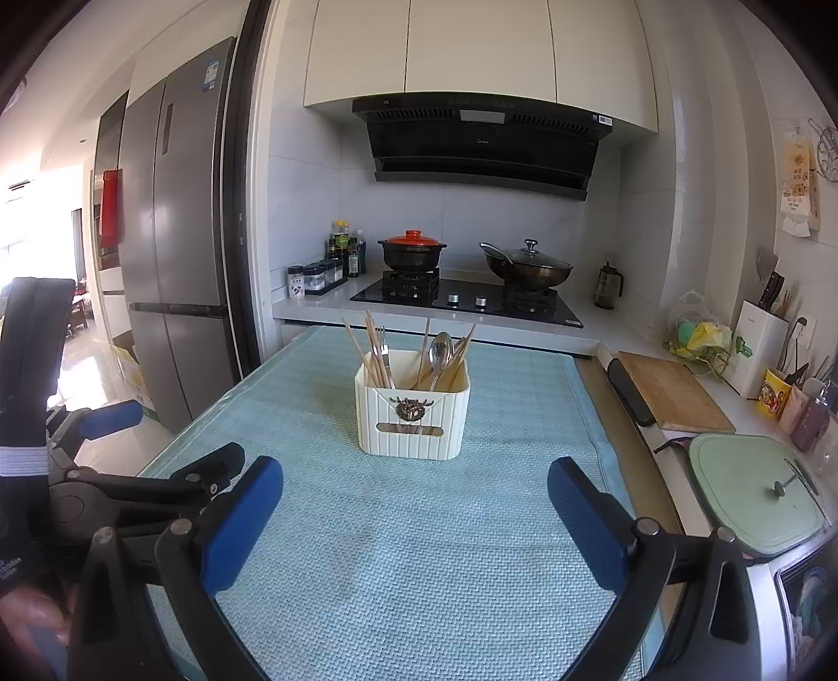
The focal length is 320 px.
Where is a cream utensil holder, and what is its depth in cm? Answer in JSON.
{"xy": [403, 421], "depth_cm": 44.4}
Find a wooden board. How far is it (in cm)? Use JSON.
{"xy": [676, 398], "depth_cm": 48.7}
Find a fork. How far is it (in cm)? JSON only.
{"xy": [382, 346], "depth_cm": 52.4}
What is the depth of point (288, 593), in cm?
26.0
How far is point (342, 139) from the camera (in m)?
1.177
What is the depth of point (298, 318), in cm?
96.9
